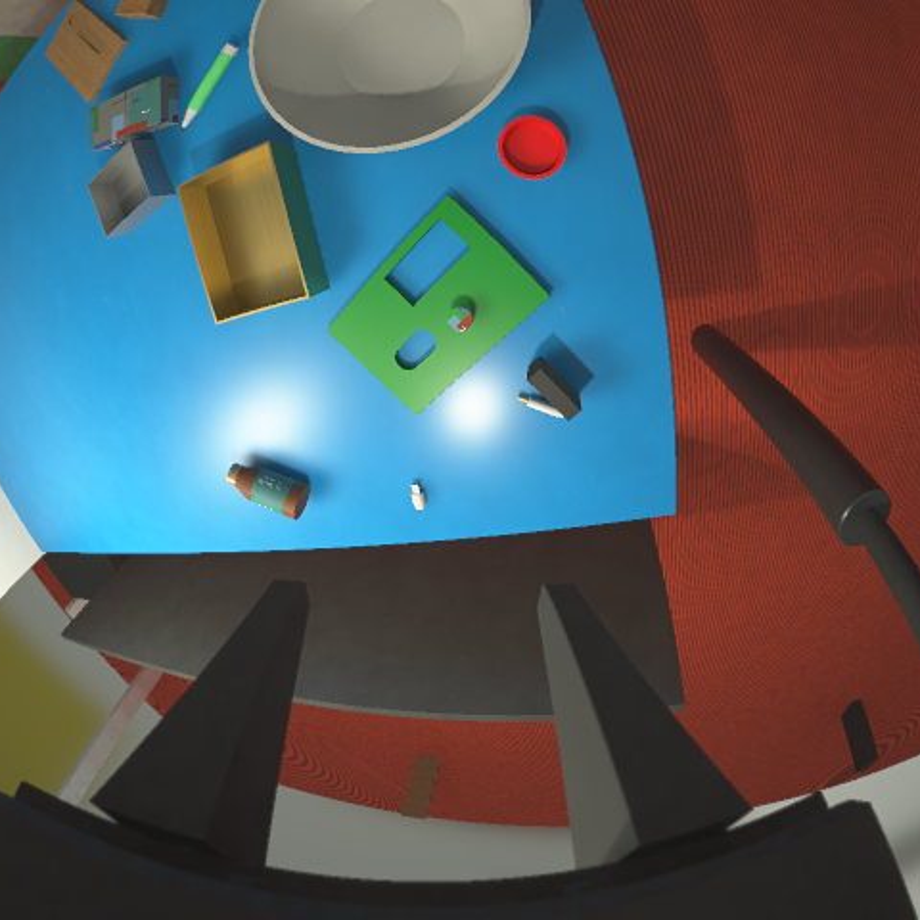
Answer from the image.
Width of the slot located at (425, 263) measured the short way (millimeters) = 39
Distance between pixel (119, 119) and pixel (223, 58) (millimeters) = 150
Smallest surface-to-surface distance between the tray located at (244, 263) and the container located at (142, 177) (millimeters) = 45
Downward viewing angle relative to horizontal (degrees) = 58
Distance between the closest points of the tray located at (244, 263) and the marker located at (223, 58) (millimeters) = 72
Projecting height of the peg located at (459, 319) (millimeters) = 13
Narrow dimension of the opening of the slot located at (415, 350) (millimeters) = 25
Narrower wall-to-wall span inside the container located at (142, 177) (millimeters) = 77
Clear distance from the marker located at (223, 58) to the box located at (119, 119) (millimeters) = 14
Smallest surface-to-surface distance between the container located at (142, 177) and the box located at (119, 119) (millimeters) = 11
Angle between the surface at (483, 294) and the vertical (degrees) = 90
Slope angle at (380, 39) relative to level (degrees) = 0
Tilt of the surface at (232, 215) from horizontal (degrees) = 0
